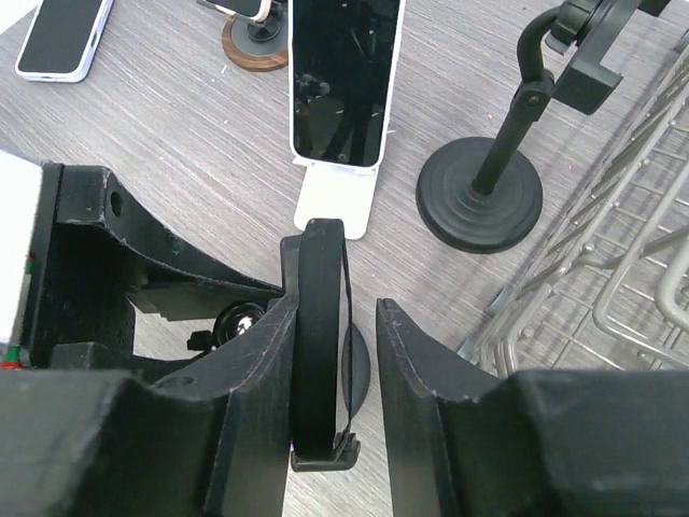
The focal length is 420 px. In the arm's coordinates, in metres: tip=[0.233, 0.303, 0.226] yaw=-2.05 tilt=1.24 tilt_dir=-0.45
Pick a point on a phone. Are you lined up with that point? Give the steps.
Phone: at (342, 40)
Spot straight below the gripper: (338, 308)
Gap right in the picture ≈ -0.006 m
Gap up in the picture ≈ 0.198 m
Picture right, in the arm's axes = (cos(yaw), sin(yaw)) = (cos(-2.05), sin(-2.05)) = (-0.461, -0.887)
Picture up, in the arm's axes = (-sin(yaw), cos(yaw)) = (0.887, -0.461)
Move = gap right × picture right + gap up × picture up = -0.006 × (-0.461, -0.887) + 0.198 × (0.887, -0.461) = (0.178, -0.086) m
Target = tip + move = (0.233, 0.303) + (0.178, -0.086) = (0.411, 0.217) m
Distance to move = √(0.178² + (-0.086)²) = 0.198 m
Lined up (within 0.02 m)? 0.198 ≥ 0.02, so no
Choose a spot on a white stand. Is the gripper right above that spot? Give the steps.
White stand: at (336, 191)
Spot straight below the gripper: (338, 308)
Gap right in the picture ≈ -0.019 m
Gap up in the picture ≈ 0.157 m
Picture right, in the arm's axes = (cos(yaw), sin(yaw)) = (cos(-2.05), sin(-2.05)) = (-0.461, -0.887)
Picture up, in the arm's axes = (-sin(yaw), cos(yaw)) = (0.887, -0.461)
Move = gap right × picture right + gap up × picture up = -0.019 × (-0.461, -0.887) + 0.157 × (0.887, -0.461) = (0.148, -0.056) m
Target = tip + move = (0.233, 0.303) + (0.148, -0.056) = (0.381, 0.247) m
Distance to move = √(0.148² + (-0.056)²) = 0.158 m
Lined up (within 0.02 m)? 0.158 ≥ 0.02, so no
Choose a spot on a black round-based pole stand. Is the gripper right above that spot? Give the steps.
Black round-based pole stand: at (475, 221)
Spot straight below the gripper: (338, 308)
Gap right in the picture ≈ 0.100 m
Gap up in the picture ≈ 0.122 m
Picture right, in the arm's axes = (cos(yaw), sin(yaw)) = (cos(-2.05), sin(-2.05)) = (-0.461, -0.887)
Picture up, in the arm's axes = (-sin(yaw), cos(yaw)) = (0.887, -0.461)
Move = gap right × picture right + gap up × picture up = 0.100 × (-0.461, -0.887) + 0.122 × (0.887, -0.461) = (0.062, -0.145) m
Target = tip + move = (0.233, 0.303) + (0.062, -0.145) = (0.295, 0.158) m
Distance to move = √(0.062² + (-0.145)²) = 0.158 m
Lined up (within 0.02 m)? 0.158 ≥ 0.02, so no
